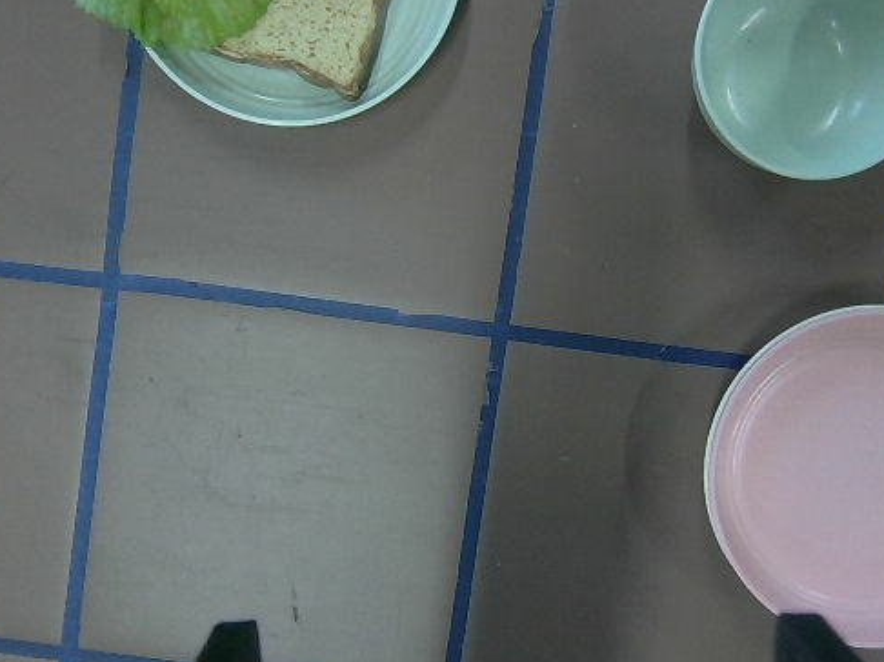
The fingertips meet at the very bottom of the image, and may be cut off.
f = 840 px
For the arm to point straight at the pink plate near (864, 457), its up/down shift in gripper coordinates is 0.058m down.
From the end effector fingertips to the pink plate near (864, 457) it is 0.442m.
